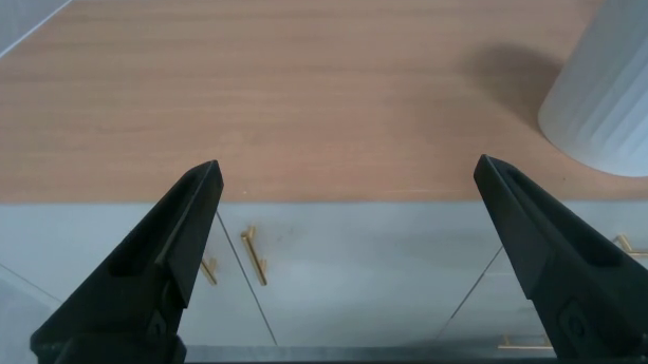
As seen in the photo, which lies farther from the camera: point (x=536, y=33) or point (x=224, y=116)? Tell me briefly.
Looks like point (x=536, y=33).

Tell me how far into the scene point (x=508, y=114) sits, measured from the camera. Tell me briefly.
Somewhere near 49.4 centimetres.

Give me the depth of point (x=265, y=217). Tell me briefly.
45.4 centimetres from the camera.

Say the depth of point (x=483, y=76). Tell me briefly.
55.5 centimetres.

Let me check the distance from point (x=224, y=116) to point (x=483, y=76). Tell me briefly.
About 41.2 centimetres, straight-line.

